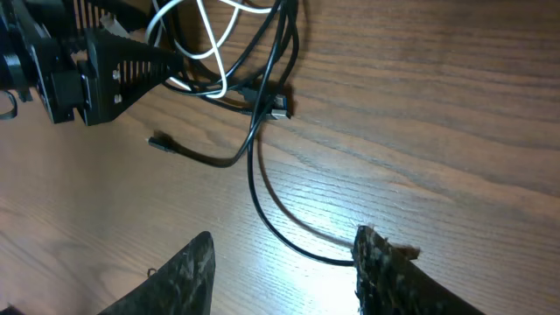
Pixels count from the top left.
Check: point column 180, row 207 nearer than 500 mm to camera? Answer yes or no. Yes
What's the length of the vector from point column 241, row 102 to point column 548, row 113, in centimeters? 21.0
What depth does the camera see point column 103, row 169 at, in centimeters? 33.9
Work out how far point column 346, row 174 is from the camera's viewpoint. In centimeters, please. 22.3
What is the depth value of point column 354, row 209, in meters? 0.225
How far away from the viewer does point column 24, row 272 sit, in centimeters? 46.5
